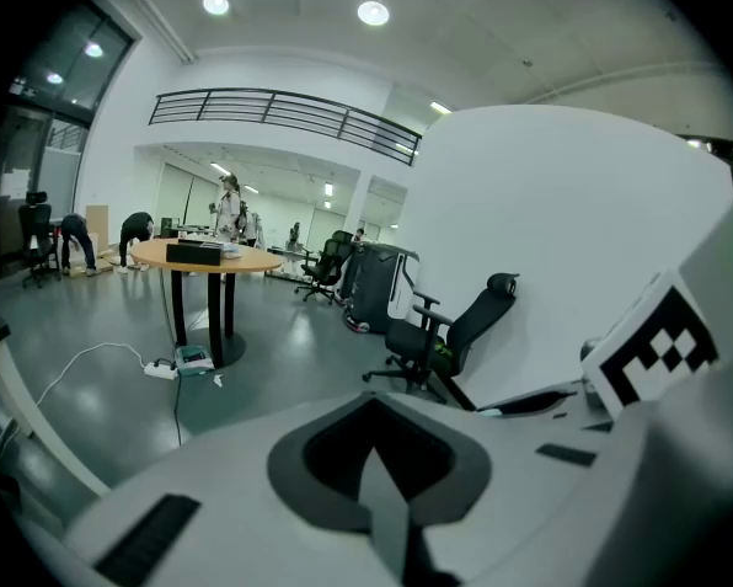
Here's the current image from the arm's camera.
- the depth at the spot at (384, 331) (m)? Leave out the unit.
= 2.22
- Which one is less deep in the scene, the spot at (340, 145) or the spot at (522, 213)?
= spot at (522, 213)
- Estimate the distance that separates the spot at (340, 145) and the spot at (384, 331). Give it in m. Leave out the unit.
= 3.32
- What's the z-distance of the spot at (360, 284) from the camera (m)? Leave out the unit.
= 2.16
